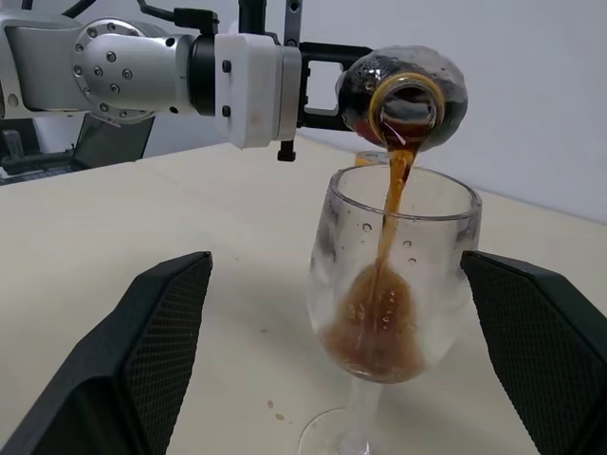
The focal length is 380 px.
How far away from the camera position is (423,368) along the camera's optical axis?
16.2 centimetres

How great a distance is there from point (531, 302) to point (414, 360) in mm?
94

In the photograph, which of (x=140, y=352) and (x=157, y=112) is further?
(x=157, y=112)

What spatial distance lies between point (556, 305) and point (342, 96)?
130 millimetres

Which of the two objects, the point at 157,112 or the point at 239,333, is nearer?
the point at 157,112

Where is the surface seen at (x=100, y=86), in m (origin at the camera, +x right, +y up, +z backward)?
(-0.118, 0.084, -0.221)

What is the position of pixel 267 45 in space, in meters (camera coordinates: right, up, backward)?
(-0.014, 0.087, -0.177)

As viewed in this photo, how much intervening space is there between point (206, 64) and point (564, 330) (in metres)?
0.209

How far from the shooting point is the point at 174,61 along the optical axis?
21.2 cm

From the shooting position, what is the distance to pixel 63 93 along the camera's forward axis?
0.227 m

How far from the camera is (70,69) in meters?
0.220

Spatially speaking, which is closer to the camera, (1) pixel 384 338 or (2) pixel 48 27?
(1) pixel 384 338

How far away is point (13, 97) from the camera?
22.1 cm

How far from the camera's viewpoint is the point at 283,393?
27.6cm

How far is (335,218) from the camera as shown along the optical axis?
150 mm

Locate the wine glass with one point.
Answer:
[399, 276]

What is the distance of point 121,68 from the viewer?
215 mm

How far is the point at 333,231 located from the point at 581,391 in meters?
0.101
